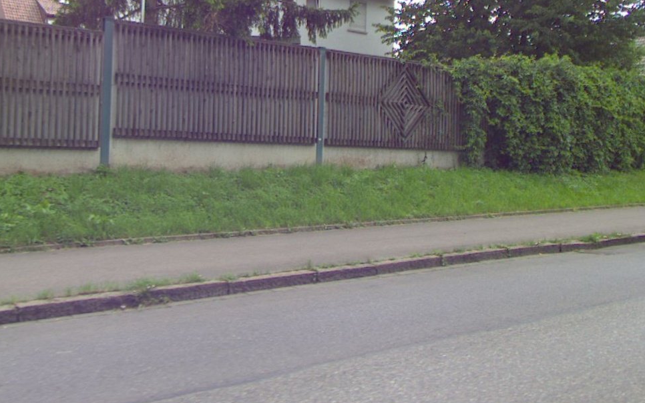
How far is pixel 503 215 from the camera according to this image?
1381 centimetres

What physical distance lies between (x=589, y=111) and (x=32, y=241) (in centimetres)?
1633

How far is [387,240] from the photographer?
33.2ft

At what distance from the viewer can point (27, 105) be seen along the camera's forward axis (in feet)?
33.9

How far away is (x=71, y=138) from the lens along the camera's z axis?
10849 millimetres

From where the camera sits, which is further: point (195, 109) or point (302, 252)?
point (195, 109)

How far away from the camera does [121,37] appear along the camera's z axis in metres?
11.3

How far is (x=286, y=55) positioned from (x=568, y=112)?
9176 millimetres

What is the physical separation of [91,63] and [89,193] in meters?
2.47

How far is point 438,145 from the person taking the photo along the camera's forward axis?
17248 millimetres

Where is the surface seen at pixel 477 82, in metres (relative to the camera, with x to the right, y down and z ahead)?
(3.84, -2.92, 17.37)

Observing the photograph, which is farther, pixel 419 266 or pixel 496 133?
pixel 496 133

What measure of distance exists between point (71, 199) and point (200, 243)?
7.05 feet

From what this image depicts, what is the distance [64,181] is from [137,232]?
201cm

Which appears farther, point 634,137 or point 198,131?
point 634,137

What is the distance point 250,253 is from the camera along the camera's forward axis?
8547mm

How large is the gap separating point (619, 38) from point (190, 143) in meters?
18.5

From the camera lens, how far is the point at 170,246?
8621 millimetres

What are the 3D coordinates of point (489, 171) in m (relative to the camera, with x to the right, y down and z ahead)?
(3.93, -0.72, 16.82)

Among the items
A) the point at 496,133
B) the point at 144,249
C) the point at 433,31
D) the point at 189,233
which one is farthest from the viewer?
the point at 433,31

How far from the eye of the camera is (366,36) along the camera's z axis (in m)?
30.8

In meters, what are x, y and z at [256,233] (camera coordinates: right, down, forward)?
(-1.03, 0.47, 10.23)

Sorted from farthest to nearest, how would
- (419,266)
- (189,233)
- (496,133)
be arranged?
(496,133), (189,233), (419,266)
